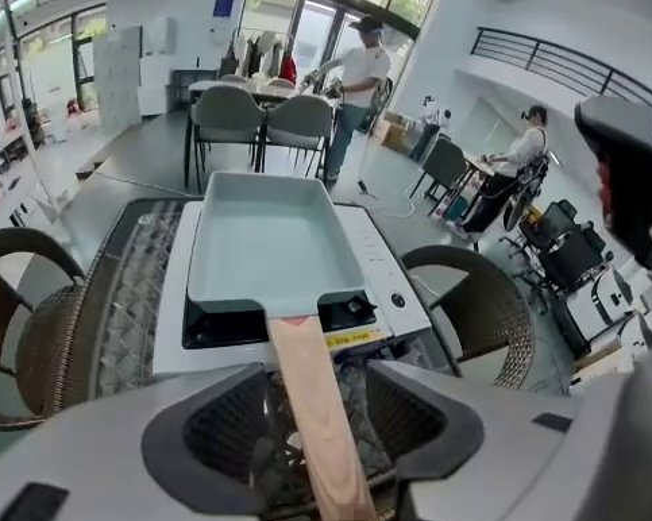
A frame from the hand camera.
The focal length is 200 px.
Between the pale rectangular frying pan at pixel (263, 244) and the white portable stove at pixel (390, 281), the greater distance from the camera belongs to the white portable stove.
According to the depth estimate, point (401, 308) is 27 centimeters from the camera.
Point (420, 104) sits 392 centimeters from the camera.
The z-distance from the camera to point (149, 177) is 135 centimeters.
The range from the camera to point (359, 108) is 152 centimeters.
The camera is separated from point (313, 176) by 201 centimeters.
